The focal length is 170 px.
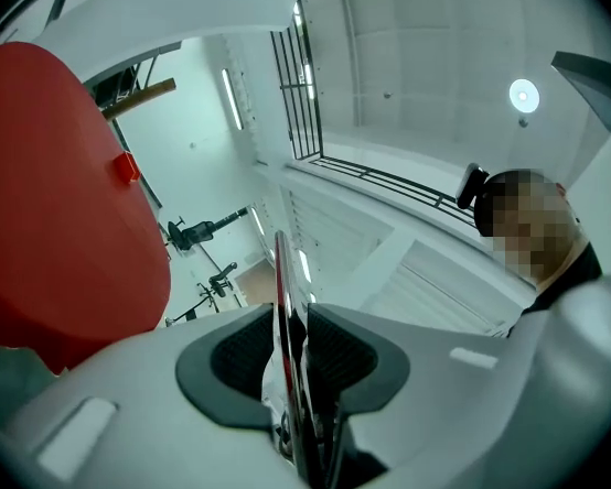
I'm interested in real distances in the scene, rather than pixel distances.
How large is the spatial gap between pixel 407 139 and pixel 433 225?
333.2 centimetres

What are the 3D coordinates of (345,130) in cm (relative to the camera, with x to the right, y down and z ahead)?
(138.2, -368.1, 463.3)

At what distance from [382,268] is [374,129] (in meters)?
4.58

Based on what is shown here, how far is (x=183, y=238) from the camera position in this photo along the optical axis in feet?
9.27

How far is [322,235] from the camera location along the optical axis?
11.139ft

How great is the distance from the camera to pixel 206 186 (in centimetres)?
338.2

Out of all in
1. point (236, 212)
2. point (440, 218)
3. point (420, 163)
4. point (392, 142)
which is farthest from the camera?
point (236, 212)

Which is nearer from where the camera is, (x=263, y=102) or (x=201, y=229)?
(x=263, y=102)

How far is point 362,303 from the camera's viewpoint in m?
1.15

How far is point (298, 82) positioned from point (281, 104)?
58.5 cm

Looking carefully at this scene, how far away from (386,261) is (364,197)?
92.0 centimetres

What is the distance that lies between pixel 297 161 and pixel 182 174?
2541mm

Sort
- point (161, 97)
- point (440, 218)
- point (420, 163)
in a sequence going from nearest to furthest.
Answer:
point (440, 218) → point (161, 97) → point (420, 163)

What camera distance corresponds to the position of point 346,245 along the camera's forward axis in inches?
114.24

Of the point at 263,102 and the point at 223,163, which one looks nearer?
the point at 263,102

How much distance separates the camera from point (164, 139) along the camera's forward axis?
2222mm

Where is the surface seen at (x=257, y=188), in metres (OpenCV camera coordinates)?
(-1.318, -1.531, 4.281)

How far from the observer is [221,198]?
3.80m

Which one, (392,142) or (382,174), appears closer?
(382,174)

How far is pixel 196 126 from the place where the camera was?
2.47 metres

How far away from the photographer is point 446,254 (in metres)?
1.23

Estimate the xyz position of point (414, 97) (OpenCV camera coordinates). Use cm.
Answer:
(261.2, -327.9, 260.9)

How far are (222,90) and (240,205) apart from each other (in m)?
2.86
